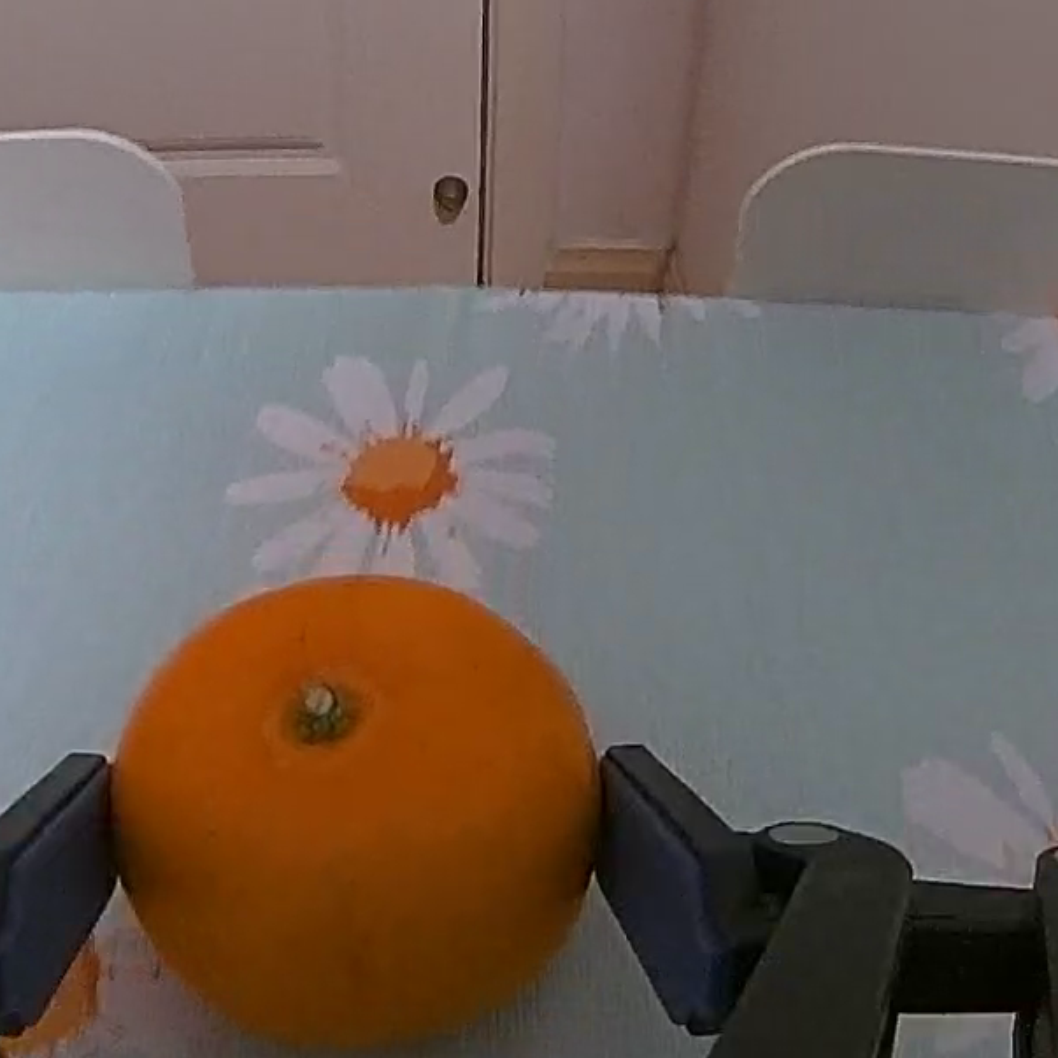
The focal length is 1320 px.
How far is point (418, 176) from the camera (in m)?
1.275
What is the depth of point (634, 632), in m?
0.201
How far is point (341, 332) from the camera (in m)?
0.246
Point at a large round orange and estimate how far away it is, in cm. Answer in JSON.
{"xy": [358, 776], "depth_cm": 13.1}
